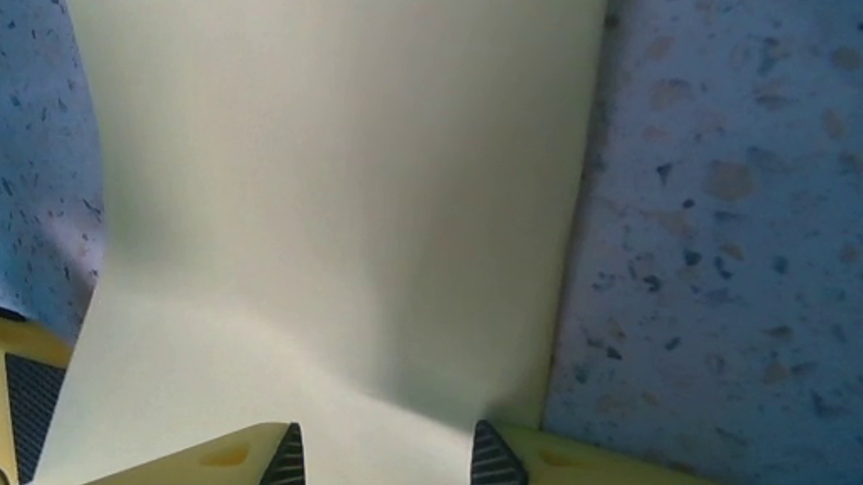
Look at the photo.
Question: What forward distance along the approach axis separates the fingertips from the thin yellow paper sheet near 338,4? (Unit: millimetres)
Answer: 22 mm

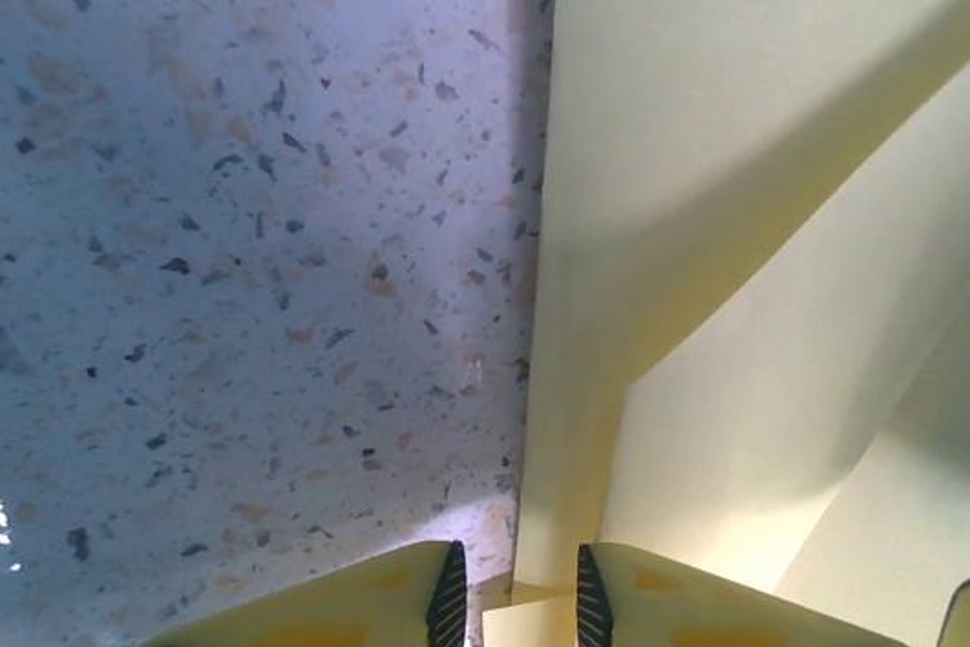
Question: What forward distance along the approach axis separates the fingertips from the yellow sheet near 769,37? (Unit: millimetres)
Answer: 29 mm

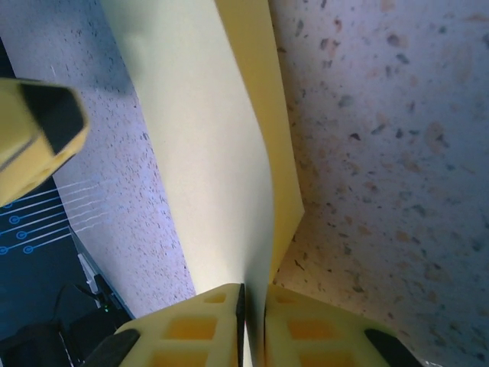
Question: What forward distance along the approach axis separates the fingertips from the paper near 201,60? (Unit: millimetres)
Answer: 37 mm

